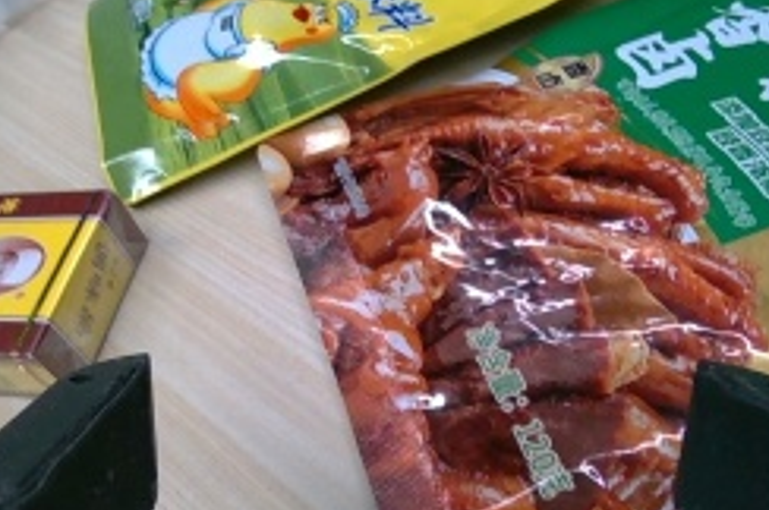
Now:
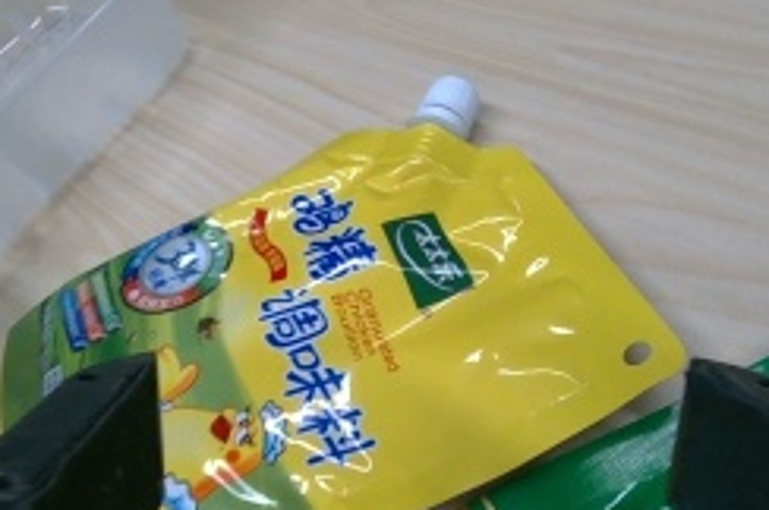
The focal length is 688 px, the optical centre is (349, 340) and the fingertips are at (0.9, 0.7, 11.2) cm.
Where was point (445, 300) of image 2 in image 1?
out of view
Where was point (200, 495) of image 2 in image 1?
[283, 50]
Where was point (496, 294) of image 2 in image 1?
out of view
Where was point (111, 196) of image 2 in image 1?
out of view
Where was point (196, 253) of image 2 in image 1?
out of view
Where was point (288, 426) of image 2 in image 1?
[359, 13]
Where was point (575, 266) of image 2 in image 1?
out of view
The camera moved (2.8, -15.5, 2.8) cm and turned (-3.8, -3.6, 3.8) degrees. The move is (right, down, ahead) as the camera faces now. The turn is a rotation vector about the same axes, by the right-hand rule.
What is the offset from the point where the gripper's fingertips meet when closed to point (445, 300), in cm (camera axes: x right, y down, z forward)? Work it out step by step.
Same point in image 1: out of view, so can't triangulate
Depth by eye ≈ 20.7 cm
Right of the camera = (x - centre x) × depth / focal length = (445 - 349) × 20.7 / 688 = 2.9 cm
Down from the camera = (y - centre y) × depth / focal length = (300 - 340) × 20.7 / 688 = -1.2 cm
From the fingertips = (right, down, depth) - fingertips = (2.9, -1.2, 20.7) - (0.9, 0.7, 11.2) = (2.0, -1.9, 9.5) cm
Between the fingers? no
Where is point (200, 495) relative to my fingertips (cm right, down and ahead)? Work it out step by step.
Same point in image 1: (283, 50)
Lens distortion: small
Corrected for the turn = (283, 50) rotated by (3.8, 3.6, -3.8) degrees = (304, 0)
Disparity in y = 0 - 495 = -495 px
Pixels from centre = 0 - 340 = -340 px
Depth = (focal length × move down - pixels from centre × move ahead) / disparity = (688 × (-15.5) - (-340) × 2.8) / (-495) = (-10664 - (-952)) / (-495) = -9712 / (-495) = 19.6 cm
Right of the camera = (x - centre x) × depth / focal length = (200 - 349) × 19.6 / 688 = -4.2 cm
Down from the camera = (y - centre y) × depth / focal length = (495 - 340) × 19.6 / 688 = 4.4 cm
From the fingertips = (right, down, depth) - fingertips = (-4.2, 4.4, 19.6) - (0.9, 0.7, 11.2) = (-5.1, 3.7, 8.4) cm
Between the fingers? no
